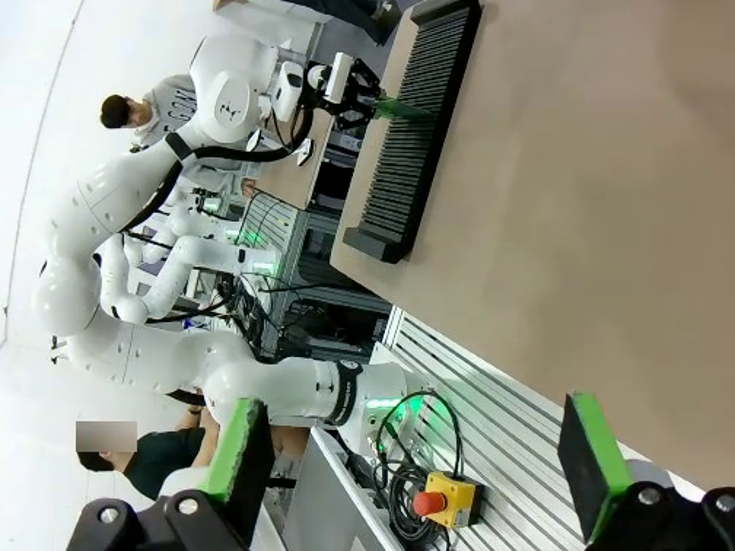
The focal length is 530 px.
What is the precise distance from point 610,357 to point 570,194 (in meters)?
0.191

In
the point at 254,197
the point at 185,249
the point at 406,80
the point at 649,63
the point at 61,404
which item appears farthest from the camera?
the point at 61,404

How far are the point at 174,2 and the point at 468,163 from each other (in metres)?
4.942

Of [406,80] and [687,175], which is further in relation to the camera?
[406,80]

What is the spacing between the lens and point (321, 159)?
75.06 inches

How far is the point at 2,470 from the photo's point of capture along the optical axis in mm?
2855

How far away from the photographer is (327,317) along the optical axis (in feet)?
8.448

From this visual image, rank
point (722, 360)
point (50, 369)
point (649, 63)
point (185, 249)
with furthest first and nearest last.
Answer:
point (50, 369), point (185, 249), point (649, 63), point (722, 360)

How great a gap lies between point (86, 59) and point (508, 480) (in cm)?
518.4

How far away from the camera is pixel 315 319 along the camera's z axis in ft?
8.418

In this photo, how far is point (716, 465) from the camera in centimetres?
33.6

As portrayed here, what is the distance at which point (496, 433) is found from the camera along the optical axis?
2.586 feet

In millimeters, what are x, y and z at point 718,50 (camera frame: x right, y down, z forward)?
(333, -215, 388)

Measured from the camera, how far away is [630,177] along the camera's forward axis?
1.566ft

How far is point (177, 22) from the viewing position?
4536 millimetres

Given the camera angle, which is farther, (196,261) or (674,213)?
(196,261)

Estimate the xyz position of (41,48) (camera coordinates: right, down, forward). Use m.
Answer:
(-3.179, -2.132, 4.032)

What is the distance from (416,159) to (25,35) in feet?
16.506

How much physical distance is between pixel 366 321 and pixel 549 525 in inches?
79.69

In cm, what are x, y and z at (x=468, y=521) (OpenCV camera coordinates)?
(16.0, 40.2, 77.9)

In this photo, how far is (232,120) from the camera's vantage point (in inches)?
31.40

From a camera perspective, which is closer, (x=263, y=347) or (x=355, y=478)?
(x=355, y=478)

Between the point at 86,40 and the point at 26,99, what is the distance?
82.0cm
